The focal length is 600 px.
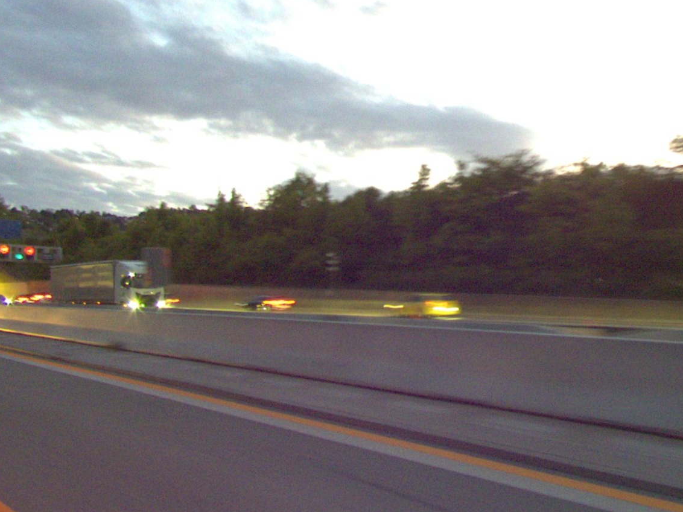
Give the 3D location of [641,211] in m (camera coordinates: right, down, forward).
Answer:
(21.05, -3.06, 40.07)

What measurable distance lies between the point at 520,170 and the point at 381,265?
14.8m

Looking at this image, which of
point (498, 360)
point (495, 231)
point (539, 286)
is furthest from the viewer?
point (495, 231)

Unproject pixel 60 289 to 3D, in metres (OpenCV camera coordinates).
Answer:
(-23.58, 2.81, 54.78)

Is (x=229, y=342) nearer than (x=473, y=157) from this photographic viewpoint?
Yes

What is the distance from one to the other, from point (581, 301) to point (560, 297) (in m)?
2.08

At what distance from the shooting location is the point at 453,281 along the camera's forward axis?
43.6 m

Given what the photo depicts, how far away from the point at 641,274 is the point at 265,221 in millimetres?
54534

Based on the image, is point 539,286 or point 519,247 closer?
point 539,286

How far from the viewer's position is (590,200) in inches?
1718

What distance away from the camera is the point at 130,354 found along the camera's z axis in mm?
12874

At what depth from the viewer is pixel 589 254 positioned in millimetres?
36722

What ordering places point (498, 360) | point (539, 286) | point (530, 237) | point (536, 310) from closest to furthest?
point (498, 360) < point (536, 310) < point (539, 286) < point (530, 237)

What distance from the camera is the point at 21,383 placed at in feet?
32.0

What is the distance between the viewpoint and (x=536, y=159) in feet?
177

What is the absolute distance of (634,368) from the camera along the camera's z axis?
535cm

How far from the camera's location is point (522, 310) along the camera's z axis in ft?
119

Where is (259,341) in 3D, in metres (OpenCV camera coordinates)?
(-1.29, 1.35, 10.00)

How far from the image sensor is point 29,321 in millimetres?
18717

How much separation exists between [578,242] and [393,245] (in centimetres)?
2113

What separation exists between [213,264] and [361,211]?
2208 cm

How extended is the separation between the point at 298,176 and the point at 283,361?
64.8 meters

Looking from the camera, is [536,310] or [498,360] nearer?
[498,360]
